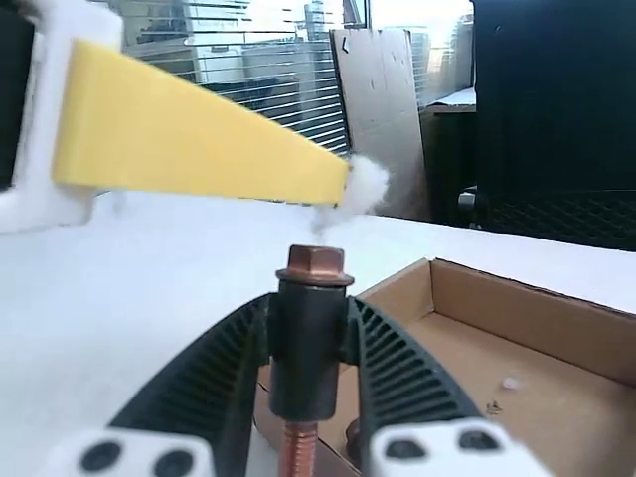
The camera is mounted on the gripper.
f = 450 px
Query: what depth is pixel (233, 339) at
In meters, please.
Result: 0.110
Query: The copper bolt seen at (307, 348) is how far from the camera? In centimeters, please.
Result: 12.4
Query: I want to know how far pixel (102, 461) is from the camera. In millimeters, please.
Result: 71
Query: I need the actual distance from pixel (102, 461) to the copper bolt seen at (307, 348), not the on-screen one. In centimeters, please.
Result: 6.1
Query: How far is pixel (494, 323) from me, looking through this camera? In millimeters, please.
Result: 306
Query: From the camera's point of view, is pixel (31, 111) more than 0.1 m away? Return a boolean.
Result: False
